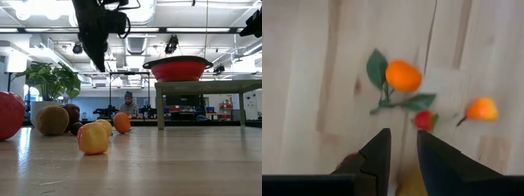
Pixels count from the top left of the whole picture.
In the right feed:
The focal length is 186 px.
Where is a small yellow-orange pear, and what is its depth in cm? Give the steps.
Pixel: (481, 110)
Edge pixels: (474, 98), (477, 120)
Size in the image = √((477 - 474)² + (120 - 98)²) = 22 px
Actual size ≈ 2.7 cm
Distance = focal length · actual size / size in the image = 186 · 2.7 / 22 = 22.8 cm
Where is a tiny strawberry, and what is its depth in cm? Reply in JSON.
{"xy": [424, 119], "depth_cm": 23.3}
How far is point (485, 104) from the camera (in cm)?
21.9
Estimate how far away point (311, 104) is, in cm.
24.4
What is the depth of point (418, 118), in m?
0.23
